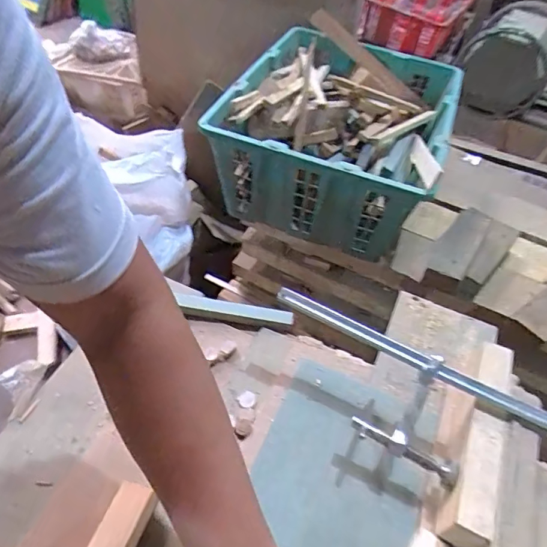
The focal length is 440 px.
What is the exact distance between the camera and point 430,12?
1.644 m

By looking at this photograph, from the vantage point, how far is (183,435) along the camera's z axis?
31.9 cm

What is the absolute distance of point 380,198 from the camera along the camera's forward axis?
2.331ft

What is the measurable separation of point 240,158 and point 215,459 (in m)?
0.569

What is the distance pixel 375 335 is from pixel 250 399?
6.46 inches

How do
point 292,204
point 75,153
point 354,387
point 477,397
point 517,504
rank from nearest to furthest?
point 75,153 < point 517,504 < point 477,397 < point 354,387 < point 292,204

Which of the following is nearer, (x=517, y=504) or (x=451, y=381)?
(x=517, y=504)

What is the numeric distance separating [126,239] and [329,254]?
0.633 metres

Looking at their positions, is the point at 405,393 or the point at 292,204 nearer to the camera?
the point at 405,393

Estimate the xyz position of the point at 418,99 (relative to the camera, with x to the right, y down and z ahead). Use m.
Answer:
(0.347, -0.416, 1.051)

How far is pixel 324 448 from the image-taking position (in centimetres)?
47.4

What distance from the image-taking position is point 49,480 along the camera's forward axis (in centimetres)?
44.1

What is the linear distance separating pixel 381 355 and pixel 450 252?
304mm

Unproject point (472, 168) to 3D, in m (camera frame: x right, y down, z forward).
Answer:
(0.603, -0.316, 1.326)

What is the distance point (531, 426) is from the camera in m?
0.434

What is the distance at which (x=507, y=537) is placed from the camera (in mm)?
371

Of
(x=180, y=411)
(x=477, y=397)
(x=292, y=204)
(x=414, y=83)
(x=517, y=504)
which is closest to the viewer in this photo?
(x=180, y=411)

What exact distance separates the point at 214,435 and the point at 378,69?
955 mm

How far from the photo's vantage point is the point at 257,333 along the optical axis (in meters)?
0.577

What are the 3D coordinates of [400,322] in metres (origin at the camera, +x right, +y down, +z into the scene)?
(0.177, 0.068, 0.611)

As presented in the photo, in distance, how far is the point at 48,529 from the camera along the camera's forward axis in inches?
16.34

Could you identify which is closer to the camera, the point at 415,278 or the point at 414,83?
the point at 415,278

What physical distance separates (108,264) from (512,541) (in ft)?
1.298
